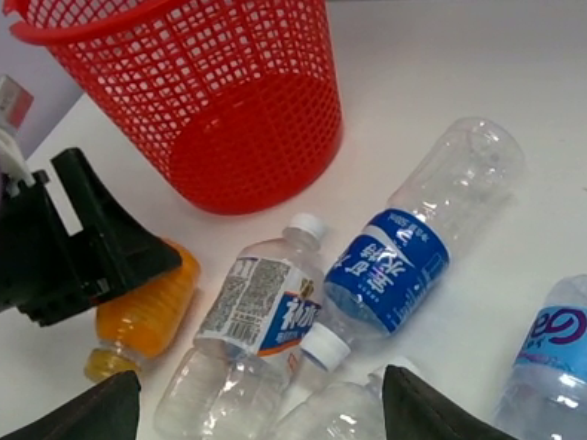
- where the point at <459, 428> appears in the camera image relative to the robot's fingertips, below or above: Below.
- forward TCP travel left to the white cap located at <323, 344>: 15 cm.
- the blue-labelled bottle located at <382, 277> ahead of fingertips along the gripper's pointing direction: 18 cm.
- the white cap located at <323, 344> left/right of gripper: Right.
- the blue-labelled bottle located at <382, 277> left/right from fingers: Right 7 cm.
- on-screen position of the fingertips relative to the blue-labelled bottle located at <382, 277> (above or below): Below.
